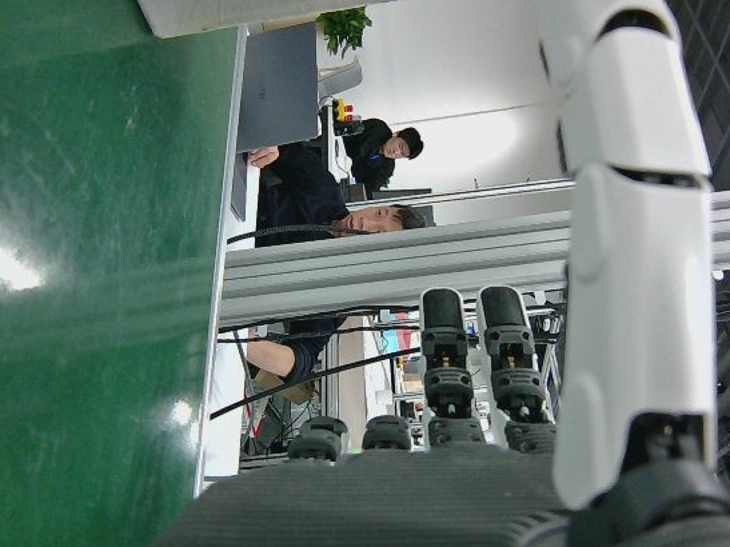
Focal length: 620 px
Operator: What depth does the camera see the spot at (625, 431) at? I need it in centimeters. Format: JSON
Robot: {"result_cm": 6.6}
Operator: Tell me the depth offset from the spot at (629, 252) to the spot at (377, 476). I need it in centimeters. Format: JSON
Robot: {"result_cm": 2.7}
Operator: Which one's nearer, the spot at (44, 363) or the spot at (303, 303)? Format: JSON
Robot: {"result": "spot at (44, 363)"}
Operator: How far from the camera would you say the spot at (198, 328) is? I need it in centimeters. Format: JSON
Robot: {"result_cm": 33.0}
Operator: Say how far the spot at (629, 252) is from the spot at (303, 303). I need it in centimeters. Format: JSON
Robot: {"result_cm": 47.0}
